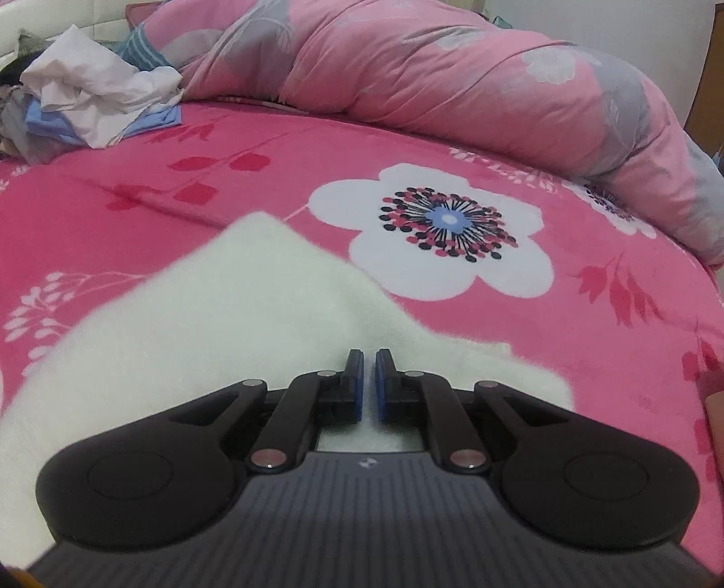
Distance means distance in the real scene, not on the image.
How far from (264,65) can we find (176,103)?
0.181 meters

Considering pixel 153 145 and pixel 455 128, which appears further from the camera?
pixel 455 128

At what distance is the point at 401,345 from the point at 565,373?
0.149 meters

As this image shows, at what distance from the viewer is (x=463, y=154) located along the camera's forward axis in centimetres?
45.7

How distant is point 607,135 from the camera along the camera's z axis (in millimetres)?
413

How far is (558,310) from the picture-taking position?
0.256 meters

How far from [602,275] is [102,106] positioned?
734 millimetres

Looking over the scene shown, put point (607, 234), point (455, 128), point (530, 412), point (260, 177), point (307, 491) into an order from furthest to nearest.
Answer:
1. point (455, 128)
2. point (607, 234)
3. point (260, 177)
4. point (530, 412)
5. point (307, 491)

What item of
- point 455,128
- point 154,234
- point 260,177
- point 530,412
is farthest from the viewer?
point 455,128

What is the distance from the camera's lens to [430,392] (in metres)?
0.085

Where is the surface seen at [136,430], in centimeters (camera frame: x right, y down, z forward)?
(-5.0, 3.2, 5.5)

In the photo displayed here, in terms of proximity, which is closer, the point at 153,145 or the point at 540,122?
the point at 153,145

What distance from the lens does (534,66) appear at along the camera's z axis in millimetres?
386

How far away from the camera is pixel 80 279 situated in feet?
0.603

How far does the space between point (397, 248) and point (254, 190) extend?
151 millimetres

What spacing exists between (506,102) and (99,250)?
20.37 inches

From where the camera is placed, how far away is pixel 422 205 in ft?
1.088

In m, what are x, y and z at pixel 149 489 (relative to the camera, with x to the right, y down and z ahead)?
(-0.038, 0.036, 0.041)

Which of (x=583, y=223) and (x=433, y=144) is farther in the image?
(x=433, y=144)

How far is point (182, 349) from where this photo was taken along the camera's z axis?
11.4cm

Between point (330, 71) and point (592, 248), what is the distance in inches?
17.05

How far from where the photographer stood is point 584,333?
0.240 meters

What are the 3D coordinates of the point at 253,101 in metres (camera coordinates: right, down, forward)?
(-0.200, -0.315, 0.505)
